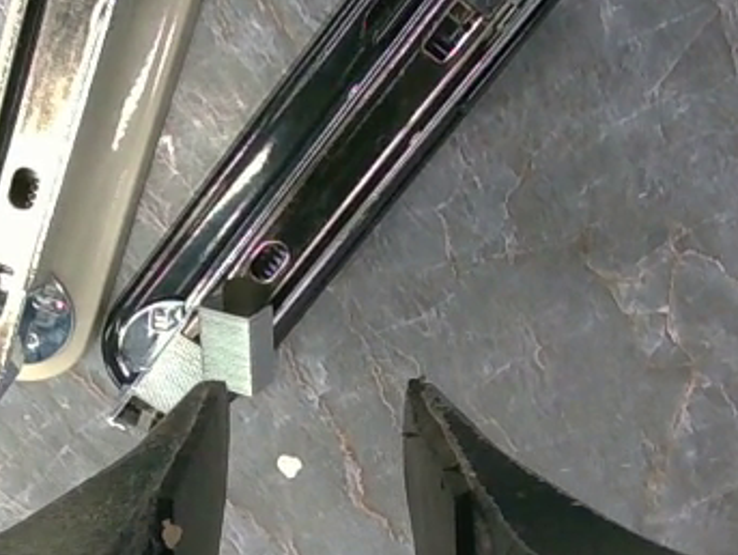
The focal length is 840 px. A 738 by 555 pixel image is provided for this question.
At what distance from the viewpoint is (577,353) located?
0.676 feet

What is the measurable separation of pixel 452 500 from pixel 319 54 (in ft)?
0.333

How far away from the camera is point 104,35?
145mm

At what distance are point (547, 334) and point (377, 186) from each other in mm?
68

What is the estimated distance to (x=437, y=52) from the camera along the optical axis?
5.86 inches

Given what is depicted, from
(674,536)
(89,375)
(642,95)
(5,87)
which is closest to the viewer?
(5,87)

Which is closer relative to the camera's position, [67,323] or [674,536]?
[67,323]

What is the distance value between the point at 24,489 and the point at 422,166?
0.465 feet

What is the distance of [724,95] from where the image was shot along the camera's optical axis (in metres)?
0.179

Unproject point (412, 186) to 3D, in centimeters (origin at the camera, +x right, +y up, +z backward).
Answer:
(0.9, 2.0, -18.8)

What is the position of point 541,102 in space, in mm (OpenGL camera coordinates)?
(36, 37, -180)

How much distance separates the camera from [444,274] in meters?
0.197

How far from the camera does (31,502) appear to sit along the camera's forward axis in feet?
0.747

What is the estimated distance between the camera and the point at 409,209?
19.0 centimetres

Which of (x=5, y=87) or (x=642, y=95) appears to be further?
(x=642, y=95)

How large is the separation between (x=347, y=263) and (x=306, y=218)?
3.5 cm

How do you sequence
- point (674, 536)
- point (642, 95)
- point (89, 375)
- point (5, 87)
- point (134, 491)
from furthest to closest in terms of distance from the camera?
point (674, 536) > point (89, 375) > point (642, 95) > point (5, 87) > point (134, 491)

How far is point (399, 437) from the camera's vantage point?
0.217 meters

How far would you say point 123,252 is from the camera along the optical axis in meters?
0.194

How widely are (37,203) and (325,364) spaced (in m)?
0.080

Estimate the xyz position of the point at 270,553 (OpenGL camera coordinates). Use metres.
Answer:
(-0.028, -0.078, -0.235)

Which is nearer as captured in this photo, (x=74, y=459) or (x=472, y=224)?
(x=472, y=224)

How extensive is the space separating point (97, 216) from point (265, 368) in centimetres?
5.1
